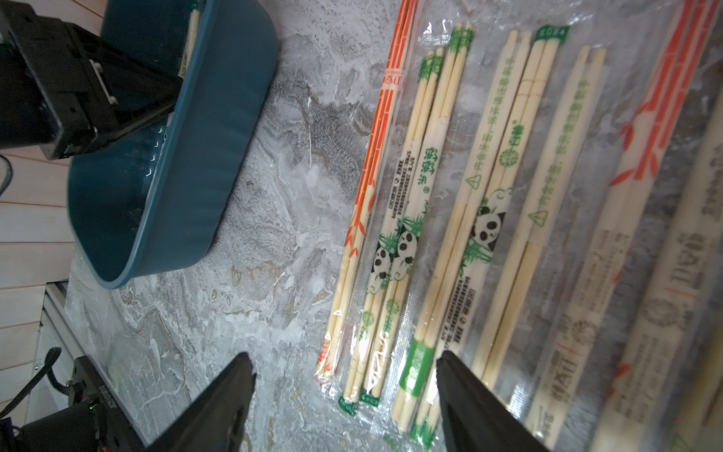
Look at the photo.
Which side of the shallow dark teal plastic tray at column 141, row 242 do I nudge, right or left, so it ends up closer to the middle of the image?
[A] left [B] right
A
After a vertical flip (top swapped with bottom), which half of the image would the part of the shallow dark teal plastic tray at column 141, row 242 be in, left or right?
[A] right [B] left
B
